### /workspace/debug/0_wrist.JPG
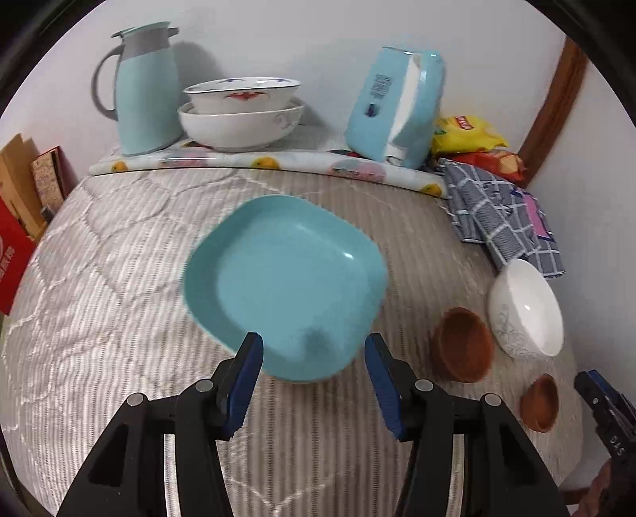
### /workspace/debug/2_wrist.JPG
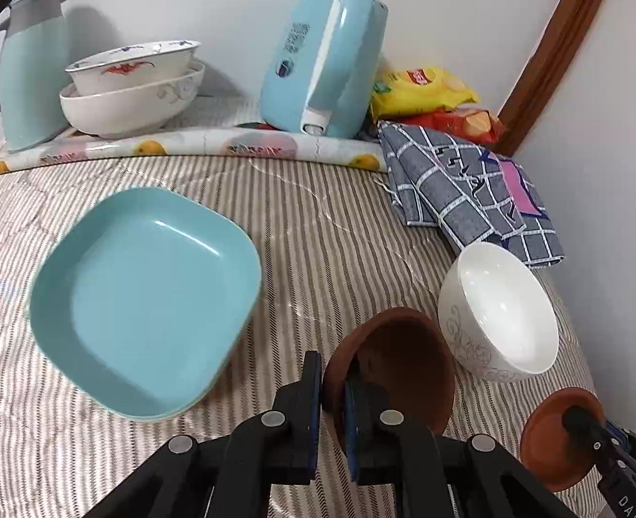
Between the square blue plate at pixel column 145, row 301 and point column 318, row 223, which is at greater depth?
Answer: Point column 318, row 223 is the more distant one.
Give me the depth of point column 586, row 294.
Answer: It's roughly 37 cm from the lens.
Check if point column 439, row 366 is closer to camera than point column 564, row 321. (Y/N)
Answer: Y
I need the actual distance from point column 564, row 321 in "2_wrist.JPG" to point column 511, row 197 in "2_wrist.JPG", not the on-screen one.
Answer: approx 19 cm
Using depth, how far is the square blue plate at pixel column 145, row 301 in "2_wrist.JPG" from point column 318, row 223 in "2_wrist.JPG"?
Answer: Just about 17 cm.
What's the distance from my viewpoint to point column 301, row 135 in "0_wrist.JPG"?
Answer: Roughly 38 cm.
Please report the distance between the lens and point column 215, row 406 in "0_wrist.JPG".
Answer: The depth is 7 cm.
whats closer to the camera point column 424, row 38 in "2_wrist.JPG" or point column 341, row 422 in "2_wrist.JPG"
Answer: Point column 341, row 422 in "2_wrist.JPG" is nearer.
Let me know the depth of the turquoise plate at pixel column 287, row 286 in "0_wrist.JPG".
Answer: About 20 cm.
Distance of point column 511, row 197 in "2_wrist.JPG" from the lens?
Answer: It's roughly 34 cm from the lens.
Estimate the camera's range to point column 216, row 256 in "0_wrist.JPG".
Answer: I'd estimate 19 cm.
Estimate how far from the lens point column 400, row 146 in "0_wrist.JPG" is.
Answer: I'd say 30 cm.
